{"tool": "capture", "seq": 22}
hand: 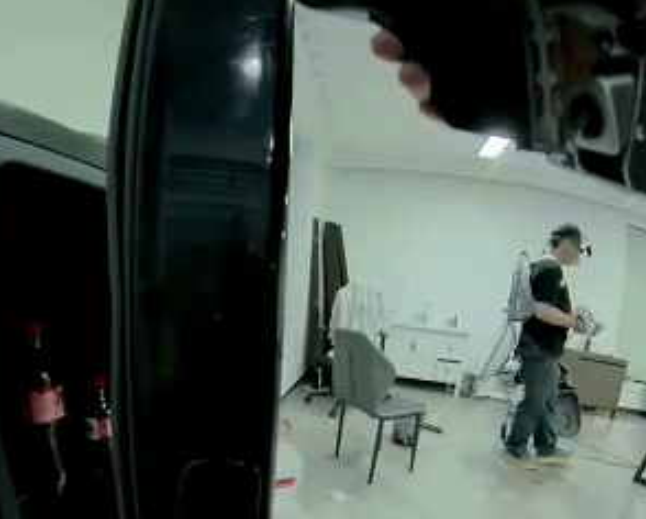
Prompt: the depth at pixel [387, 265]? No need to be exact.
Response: The picture puts pixel [387, 265] at a depth of 4.4 metres.

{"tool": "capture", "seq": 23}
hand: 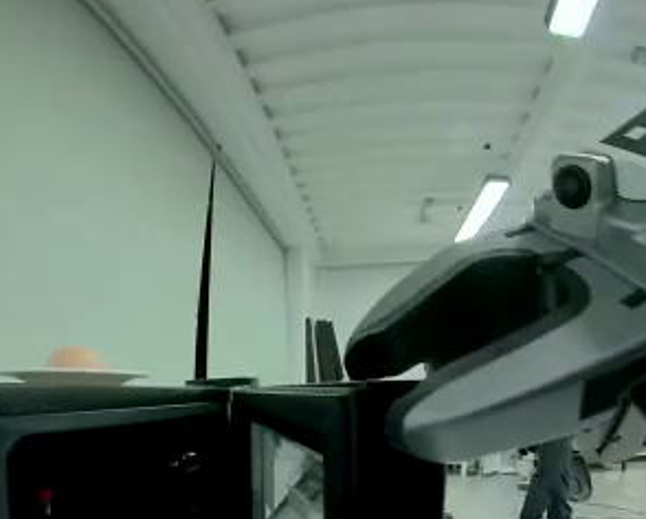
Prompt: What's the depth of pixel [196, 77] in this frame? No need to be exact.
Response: Relative to the camera, pixel [196, 77] sits at a depth of 1.7 metres.

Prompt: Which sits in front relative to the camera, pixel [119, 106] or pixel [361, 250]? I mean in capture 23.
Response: Weighing pixel [119, 106] against pixel [361, 250] for camera distance, the nearer is pixel [119, 106].

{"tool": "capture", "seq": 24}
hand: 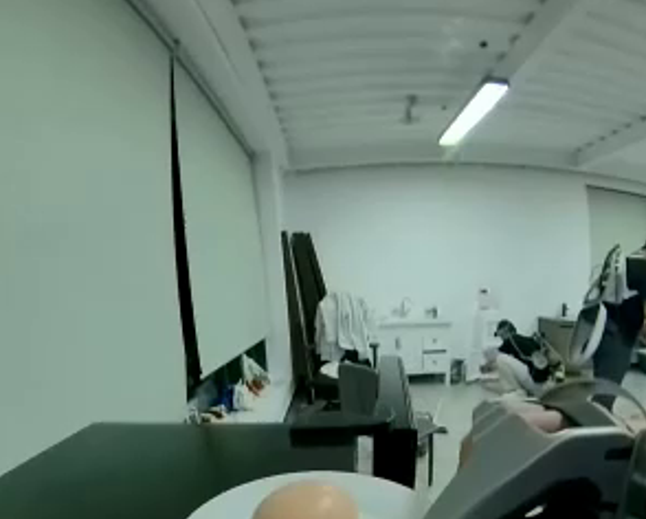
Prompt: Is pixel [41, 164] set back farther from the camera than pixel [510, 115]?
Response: No.

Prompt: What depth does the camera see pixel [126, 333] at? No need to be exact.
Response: The distance between the lens and pixel [126, 333] is 1.0 metres.

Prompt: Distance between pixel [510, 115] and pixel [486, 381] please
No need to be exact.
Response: Taking depth into account, pixel [510, 115] and pixel [486, 381] are 3.0 metres apart.

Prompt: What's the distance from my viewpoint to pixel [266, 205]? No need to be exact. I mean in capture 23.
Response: From the lens, pixel [266, 205] is about 3.0 metres away.

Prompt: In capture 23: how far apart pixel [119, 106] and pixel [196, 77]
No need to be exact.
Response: Between pixel [119, 106] and pixel [196, 77], the distance is 0.5 metres.

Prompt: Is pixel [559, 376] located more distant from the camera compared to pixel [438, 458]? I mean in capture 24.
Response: Yes.

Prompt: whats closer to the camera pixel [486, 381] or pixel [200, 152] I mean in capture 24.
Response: Out of pixel [486, 381] and pixel [200, 152], closest to the camera is pixel [200, 152].

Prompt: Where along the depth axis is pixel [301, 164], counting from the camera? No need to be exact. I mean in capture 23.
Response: Pixel [301, 164] is at a depth of 3.0 metres.

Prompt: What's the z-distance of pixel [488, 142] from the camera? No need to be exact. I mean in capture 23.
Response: The depth of pixel [488, 142] is 2.8 metres.

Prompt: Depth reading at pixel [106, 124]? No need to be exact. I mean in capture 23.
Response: Pixel [106, 124] has a depth from the camera of 1.2 metres.

